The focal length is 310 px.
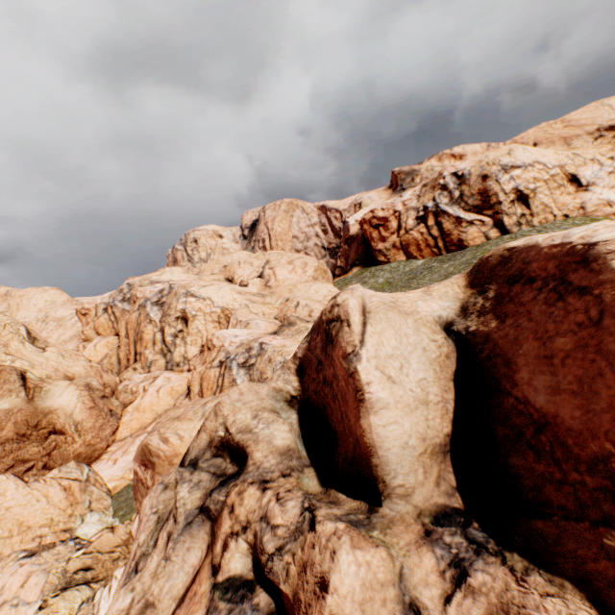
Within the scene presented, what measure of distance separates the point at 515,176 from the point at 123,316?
69.9 metres

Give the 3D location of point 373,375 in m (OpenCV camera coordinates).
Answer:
(0.79, 0.81, 3.69)

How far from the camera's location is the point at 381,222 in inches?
2391

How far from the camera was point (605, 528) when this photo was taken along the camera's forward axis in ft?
6.64

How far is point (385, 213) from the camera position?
197ft

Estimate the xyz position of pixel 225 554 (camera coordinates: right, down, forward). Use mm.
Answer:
(-1009, 3038, 3775)

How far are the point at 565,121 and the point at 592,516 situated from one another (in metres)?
82.2

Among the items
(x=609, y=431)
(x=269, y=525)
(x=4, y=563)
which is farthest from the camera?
(x=4, y=563)

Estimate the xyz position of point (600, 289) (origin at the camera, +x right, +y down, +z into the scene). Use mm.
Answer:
(2414, -147, 2537)

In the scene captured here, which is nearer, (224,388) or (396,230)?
(224,388)

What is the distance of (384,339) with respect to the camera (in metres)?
4.05

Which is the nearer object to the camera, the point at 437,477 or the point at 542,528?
the point at 542,528

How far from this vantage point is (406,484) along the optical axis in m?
3.41

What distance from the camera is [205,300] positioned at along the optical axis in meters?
44.9

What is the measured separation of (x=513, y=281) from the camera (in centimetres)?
395

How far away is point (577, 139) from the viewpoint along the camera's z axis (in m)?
54.5

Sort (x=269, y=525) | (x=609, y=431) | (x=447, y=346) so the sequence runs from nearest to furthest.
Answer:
1. (x=609, y=431)
2. (x=269, y=525)
3. (x=447, y=346)

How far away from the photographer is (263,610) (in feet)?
10.3

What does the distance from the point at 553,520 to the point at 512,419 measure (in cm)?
103

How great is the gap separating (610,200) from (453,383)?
63056 millimetres

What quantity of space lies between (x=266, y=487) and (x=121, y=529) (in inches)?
297

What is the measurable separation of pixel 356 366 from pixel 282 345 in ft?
75.8

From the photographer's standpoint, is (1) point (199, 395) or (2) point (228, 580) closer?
(2) point (228, 580)
